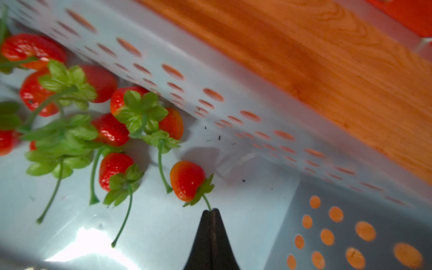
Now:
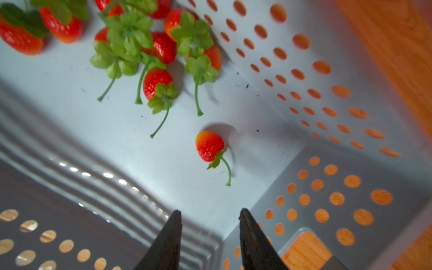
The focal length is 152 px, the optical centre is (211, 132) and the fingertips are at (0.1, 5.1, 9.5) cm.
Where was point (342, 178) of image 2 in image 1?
[352, 226]
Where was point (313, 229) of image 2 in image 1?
out of view
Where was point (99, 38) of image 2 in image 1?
[32, 148]
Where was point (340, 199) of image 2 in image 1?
[359, 259]
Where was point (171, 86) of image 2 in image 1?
[130, 169]
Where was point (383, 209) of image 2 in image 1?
out of view
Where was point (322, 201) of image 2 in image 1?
[338, 261]
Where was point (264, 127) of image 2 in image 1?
[250, 175]
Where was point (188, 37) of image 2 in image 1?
[136, 115]
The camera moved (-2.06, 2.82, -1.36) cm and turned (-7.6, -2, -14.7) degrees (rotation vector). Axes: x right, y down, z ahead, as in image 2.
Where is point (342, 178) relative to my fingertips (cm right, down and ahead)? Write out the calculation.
Match in image 1: (352, 226)
Lens distortion: small
Without the rotation = (352, 226) rotated by (7.6, 2, 14.7) degrees = (325, 233)
Shift in y = 233 − 178 = 55 px
Pixels from centre = 233 − 132 = 101 px
Depth = (focal length × move down − pixels from centre × move ahead) ÷ shift = (152 × 2.82 − 101 × (-1.36)) ÷ 55 = (428.64 − (-137.36)) ÷ 55 = 566 ÷ 55 = 10.3 cm
Right of the camera = (x − centre x) × depth ÷ focal length = (342 − 211) × 10.3 ÷ 152 = 8.9 cm
Down from the camera = (y − centre y) × depth ÷ focal length = (178 − 132) × 10.3 ÷ 152 = 3.1 cm
From the fingertips = (right, down, depth) − fingertips = (8.9, 3.1, 10.3) − (0.1, 5.1, 9.5) = (8.8, -2.0, 0.8) cm
Would closing now pinch that exact spot? no
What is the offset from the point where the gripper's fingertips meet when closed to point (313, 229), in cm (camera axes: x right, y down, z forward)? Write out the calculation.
Match in image 1: out of view, so can't triangulate
Depth ≈ 10.0 cm
Right of the camera ≈ 6.7 cm
Down from the camera ≈ 6.0 cm
From the fingertips = (right, down, depth) − fingertips = (6.7, 6.0, 10.0) − (0.1, 5.1, 9.5) = (6.6, 0.9, 0.5) cm
Would closing now pinch that exact spot? no
